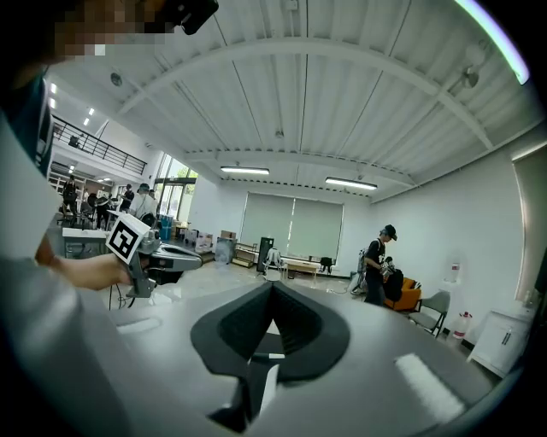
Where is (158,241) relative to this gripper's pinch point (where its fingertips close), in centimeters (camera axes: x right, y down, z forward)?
(-27.5, 0.4, 14.7)

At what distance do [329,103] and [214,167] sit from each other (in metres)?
3.827

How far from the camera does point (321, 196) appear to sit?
15.343ft

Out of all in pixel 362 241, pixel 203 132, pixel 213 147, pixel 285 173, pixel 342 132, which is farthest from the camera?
pixel 362 241

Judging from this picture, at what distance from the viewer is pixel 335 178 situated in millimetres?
2689

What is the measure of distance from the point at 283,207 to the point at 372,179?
311.6 cm

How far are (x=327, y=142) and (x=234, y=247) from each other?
14.130 ft

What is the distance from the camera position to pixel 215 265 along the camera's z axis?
150.48 inches

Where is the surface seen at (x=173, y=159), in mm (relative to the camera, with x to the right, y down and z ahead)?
(-5930, -3491, 6146)

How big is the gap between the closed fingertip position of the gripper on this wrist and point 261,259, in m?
4.120

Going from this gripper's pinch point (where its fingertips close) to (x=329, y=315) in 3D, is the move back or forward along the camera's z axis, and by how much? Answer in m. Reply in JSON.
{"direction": "back", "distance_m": 0.032}

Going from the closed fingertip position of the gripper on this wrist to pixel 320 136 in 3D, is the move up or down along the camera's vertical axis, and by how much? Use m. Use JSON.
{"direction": "up", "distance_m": 1.487}

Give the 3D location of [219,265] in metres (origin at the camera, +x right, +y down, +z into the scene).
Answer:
(-1.805, 1.580, 4.005)

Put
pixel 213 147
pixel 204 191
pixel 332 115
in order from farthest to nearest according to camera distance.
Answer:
1. pixel 204 191
2. pixel 213 147
3. pixel 332 115

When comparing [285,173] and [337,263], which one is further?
[337,263]

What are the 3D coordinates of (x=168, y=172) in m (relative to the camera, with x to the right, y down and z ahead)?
(-6.041, -2.618, 6.069)

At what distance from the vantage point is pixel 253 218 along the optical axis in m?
4.993

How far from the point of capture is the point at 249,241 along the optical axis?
194.01 inches

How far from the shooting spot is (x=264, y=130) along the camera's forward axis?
206.2 centimetres

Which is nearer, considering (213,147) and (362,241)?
(213,147)

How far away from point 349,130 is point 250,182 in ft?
13.057

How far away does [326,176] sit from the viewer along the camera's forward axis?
3493 mm

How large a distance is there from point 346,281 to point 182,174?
8967 mm

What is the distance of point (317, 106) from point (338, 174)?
222.4 centimetres

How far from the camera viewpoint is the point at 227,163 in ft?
11.865

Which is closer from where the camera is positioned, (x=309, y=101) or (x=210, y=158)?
(x=309, y=101)

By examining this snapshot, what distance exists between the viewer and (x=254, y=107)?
157.6 cm
